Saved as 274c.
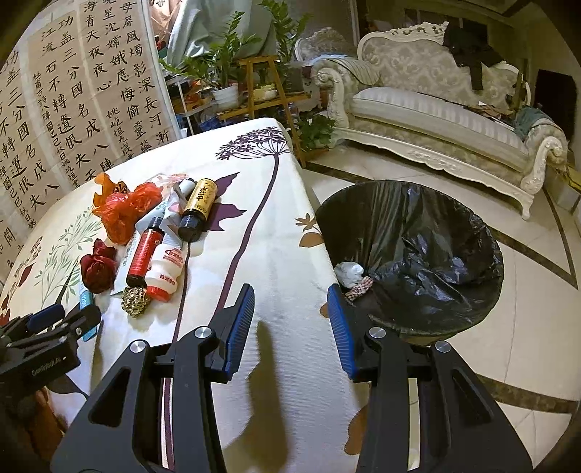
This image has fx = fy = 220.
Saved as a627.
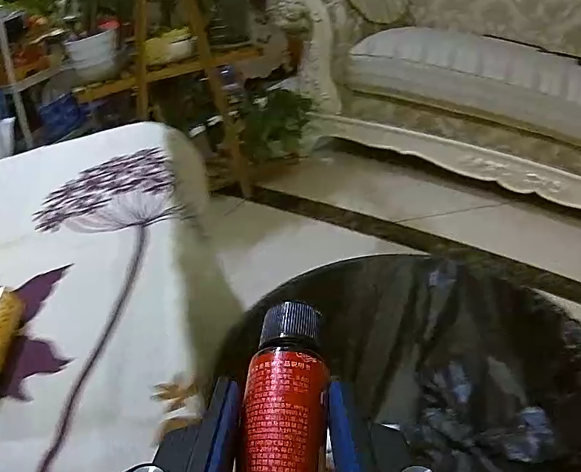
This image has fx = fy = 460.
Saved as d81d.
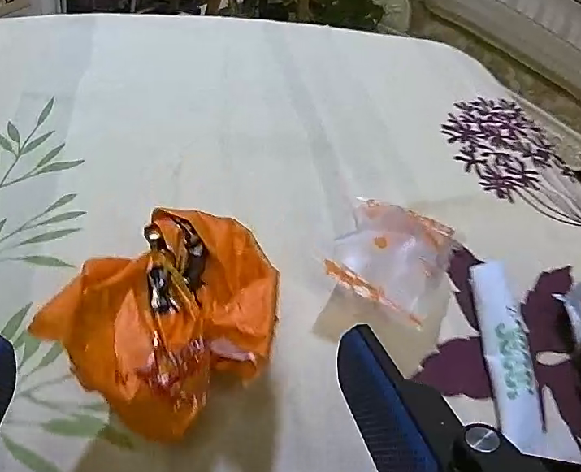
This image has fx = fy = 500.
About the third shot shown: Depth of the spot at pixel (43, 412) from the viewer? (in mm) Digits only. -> 134
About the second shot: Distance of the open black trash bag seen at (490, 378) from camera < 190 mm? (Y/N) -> N
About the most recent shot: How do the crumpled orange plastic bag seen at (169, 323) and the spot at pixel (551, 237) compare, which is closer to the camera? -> crumpled orange plastic bag seen at (169, 323)
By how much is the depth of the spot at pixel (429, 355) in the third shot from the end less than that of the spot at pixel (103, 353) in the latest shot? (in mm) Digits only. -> 43
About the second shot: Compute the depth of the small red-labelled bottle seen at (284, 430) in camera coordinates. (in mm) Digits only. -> 103
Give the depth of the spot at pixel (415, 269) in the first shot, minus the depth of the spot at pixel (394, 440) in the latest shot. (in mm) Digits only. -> 185
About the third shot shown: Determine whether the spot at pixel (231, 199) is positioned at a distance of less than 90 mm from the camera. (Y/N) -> N
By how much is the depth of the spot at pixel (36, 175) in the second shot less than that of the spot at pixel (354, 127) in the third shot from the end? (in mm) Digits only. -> 1044
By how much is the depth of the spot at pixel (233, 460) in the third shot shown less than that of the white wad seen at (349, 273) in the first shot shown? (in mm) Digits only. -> 192
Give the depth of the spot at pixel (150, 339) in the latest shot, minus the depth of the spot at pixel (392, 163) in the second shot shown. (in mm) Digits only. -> -1561
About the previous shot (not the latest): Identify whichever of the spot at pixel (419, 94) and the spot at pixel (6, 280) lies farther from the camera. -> spot at pixel (419, 94)
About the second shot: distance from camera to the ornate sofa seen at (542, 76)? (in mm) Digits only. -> 1180
